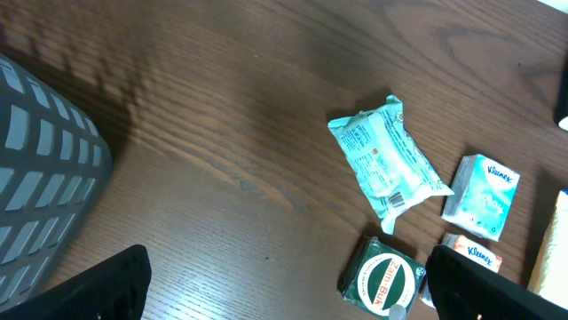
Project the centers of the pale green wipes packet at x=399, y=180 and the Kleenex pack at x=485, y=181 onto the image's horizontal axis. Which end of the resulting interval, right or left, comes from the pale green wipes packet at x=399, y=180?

left

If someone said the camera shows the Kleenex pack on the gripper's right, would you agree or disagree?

agree

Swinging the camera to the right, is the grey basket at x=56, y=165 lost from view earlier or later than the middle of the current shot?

earlier

